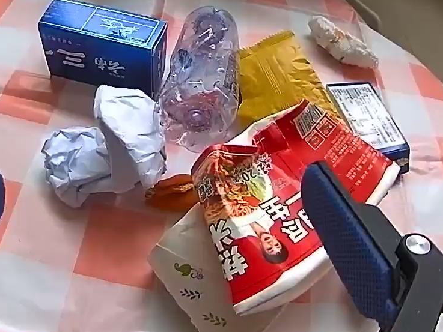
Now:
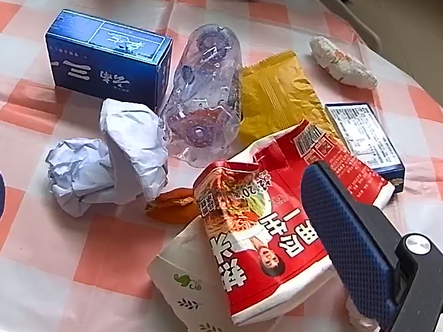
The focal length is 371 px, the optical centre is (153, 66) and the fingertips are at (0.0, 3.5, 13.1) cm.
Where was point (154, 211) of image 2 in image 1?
[153, 198]
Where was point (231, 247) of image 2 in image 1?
[231, 234]
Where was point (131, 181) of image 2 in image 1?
[128, 169]
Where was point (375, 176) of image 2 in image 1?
[379, 156]
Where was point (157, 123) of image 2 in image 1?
[153, 108]
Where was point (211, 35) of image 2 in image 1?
[207, 18]
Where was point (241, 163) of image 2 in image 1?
[240, 146]
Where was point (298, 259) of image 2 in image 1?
[301, 245]
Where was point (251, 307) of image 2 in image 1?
[254, 295]
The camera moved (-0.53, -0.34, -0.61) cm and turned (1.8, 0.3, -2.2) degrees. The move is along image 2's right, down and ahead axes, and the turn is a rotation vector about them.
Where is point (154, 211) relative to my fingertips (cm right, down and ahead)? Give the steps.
Same point in image 1: (153, 198)
Lens distortion: small
Without the rotation = (153, 198) rotated by (-1.8, -0.3, 2.2) degrees = (146, 211)
Parallax in x = 146 - 154 = -8 px, too small to triangulate
Depth ≈ 25.5 cm
Right of the camera ≈ 0.1 cm
Down from the camera ≈ 10.5 cm
From the fingertips = (right, down, depth) - fingertips = (0.1, 10.5, 25.5) - (0.0, 3.5, 13.1) = (0.1, 7.0, 12.4) cm
Is that point where the fingertips would close? no
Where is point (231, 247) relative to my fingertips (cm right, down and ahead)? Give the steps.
Same point in image 1: (231, 234)
Lens distortion: too large to triangulate
Depth ≈ 16.2 cm
Right of the camera ≈ 3.8 cm
Down from the camera ≈ 8.8 cm
From the fingertips = (right, down, depth) - fingertips = (3.8, 8.8, 16.2) - (0.0, 3.5, 13.1) = (3.8, 5.3, 3.1) cm
Is that point where the fingertips would close? no
